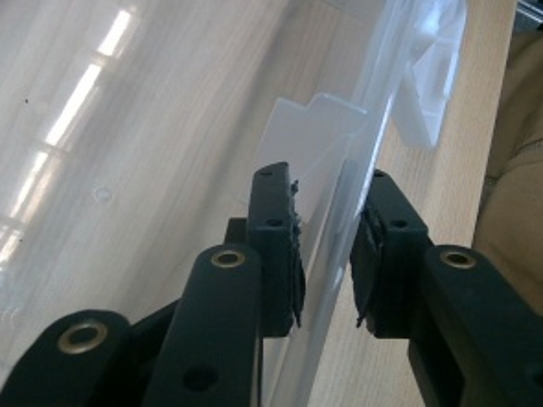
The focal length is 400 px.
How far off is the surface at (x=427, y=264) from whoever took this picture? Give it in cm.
It's about 7.1 cm away.
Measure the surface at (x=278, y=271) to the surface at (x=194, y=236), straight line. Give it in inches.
Best guess: 4.0 in.
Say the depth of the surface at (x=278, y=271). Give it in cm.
Somewhere near 7.7 cm.
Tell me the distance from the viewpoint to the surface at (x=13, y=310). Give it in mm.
It's 156 mm away.
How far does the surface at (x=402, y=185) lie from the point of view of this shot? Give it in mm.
The camera is 198 mm from the surface at (x=402, y=185).
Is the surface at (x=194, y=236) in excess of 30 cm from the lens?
No
